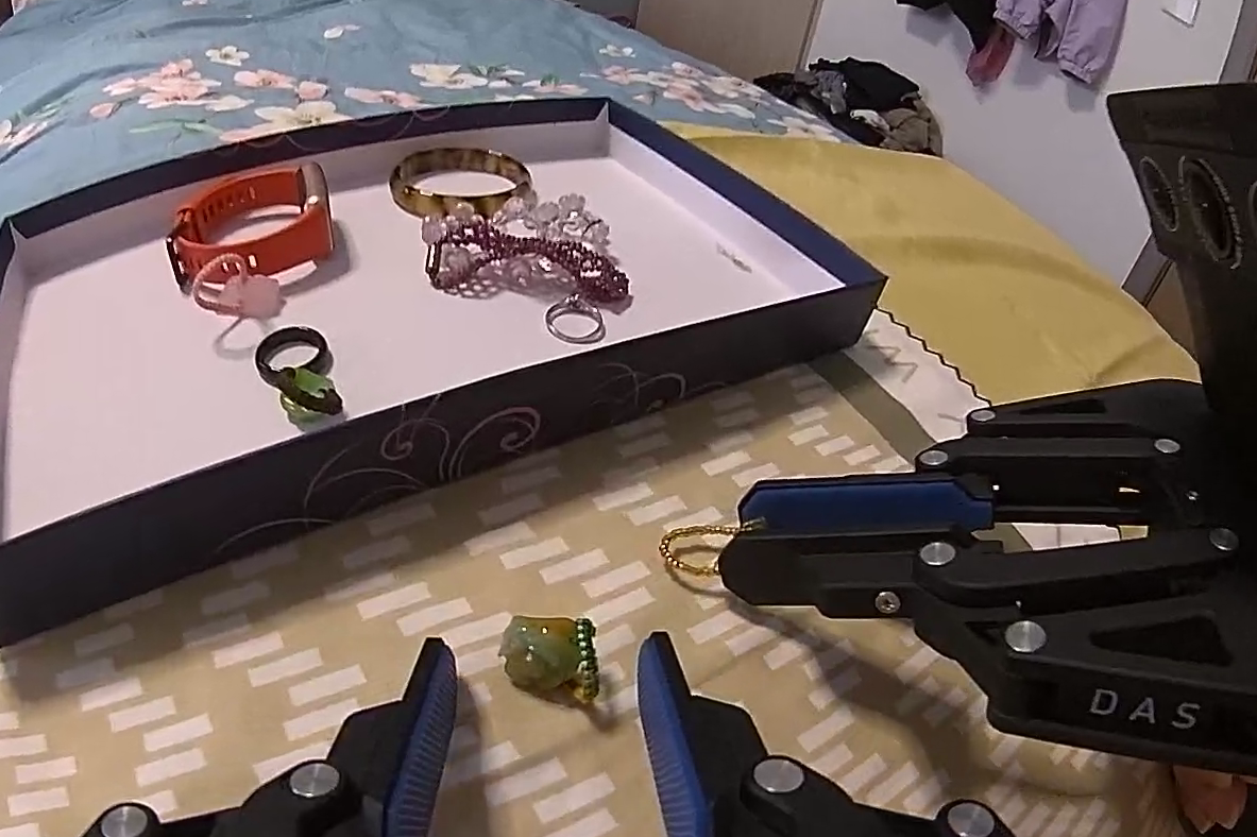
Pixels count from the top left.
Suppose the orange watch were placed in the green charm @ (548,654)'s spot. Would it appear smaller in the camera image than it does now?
no

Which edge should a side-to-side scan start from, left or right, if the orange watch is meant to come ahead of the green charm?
left

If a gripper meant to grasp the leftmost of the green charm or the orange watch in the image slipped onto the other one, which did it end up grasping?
the green charm

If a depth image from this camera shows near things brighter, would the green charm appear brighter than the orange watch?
yes

